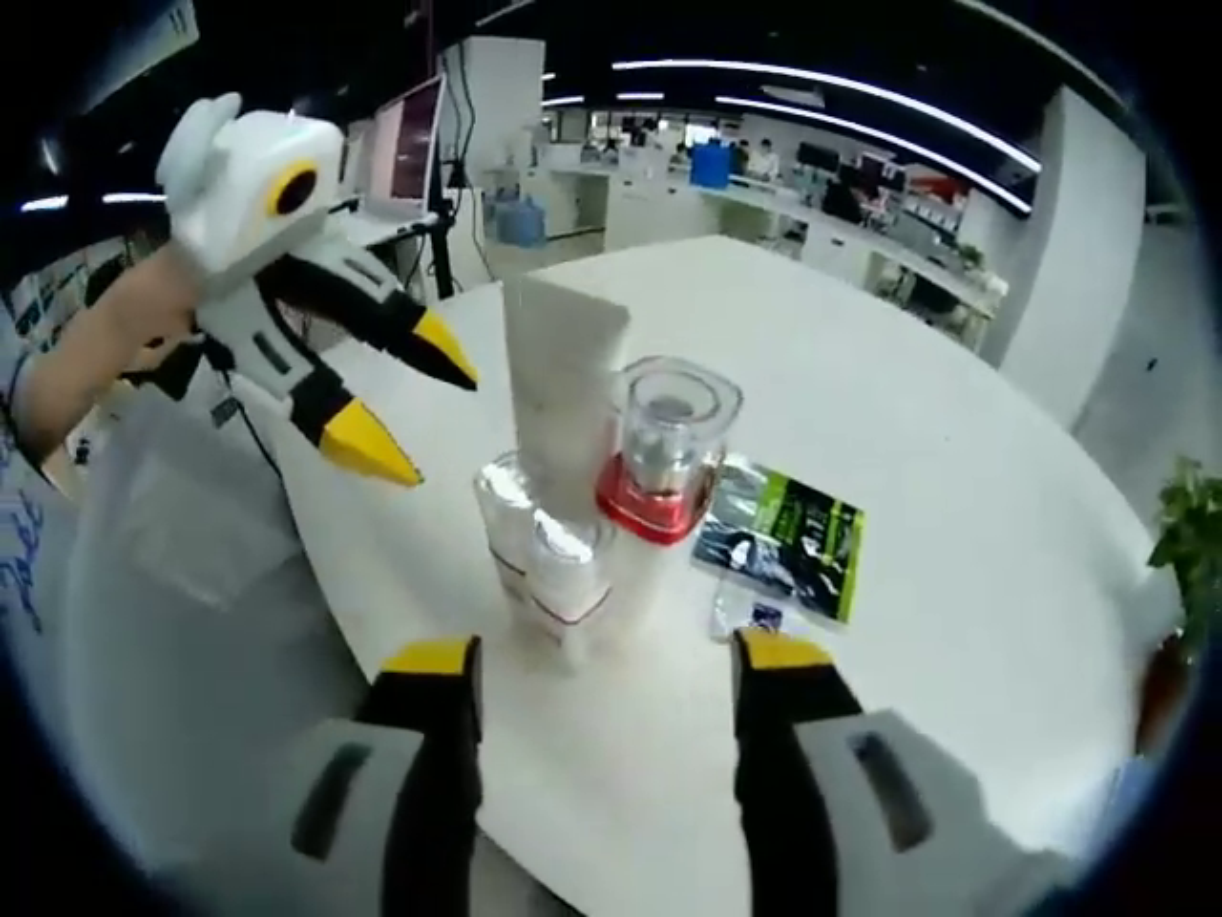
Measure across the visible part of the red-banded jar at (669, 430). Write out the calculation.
Real size ~ 6.0 cm
Opposite edges: (636, 533), (691, 364)
Apparent size = sqrt((691 - 636)**2 + (533 - 364)**2) = 178 px
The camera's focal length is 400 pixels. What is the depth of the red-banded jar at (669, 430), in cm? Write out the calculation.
Distance from the camera = focal length * real size / apparent size = 400 * 6.0 / 178 = 13.5 cm
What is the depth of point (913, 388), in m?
0.47
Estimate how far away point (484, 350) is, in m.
0.45
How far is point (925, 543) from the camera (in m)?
0.27
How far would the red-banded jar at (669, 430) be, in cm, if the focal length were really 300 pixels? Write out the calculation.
Distance from the camera = focal length * real size / apparent size = 300 * 6.0 / 178 = 10.1 cm
